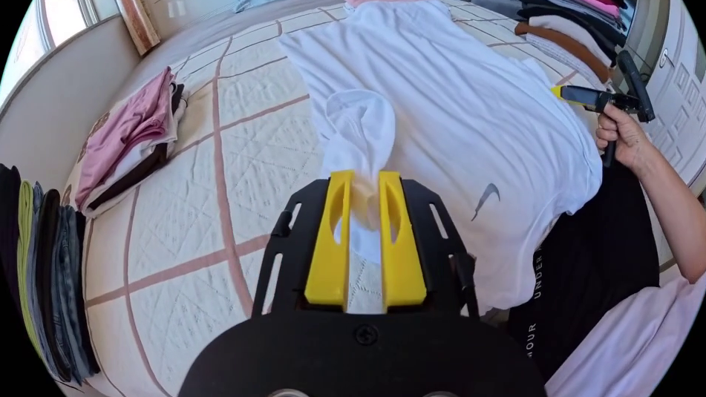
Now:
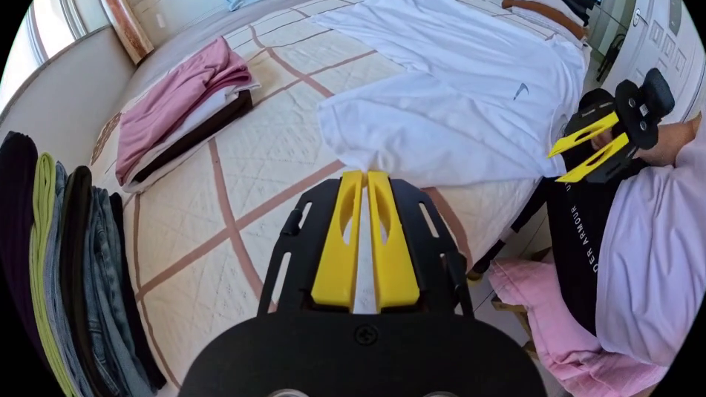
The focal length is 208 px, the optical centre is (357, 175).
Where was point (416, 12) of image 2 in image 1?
[393, 36]
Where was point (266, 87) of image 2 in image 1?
[187, 136]
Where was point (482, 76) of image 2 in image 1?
[427, 150]
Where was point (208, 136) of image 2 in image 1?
[136, 183]
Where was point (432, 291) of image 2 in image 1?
on the gripper
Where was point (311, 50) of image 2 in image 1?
[247, 87]
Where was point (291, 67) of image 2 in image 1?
[216, 112]
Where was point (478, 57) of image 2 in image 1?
[439, 113]
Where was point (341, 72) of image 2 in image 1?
[248, 130]
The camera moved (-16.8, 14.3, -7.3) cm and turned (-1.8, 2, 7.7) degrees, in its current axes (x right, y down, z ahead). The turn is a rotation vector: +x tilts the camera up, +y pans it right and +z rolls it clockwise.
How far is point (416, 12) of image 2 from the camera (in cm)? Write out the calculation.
Same point in image 1: (393, 36)
Lens distortion: too large to triangulate
Depth by eye ≈ 54.7 cm
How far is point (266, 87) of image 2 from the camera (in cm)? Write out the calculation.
Same point in image 1: (187, 136)
Lens distortion: too large to triangulate
Depth by eye ≈ 39.0 cm
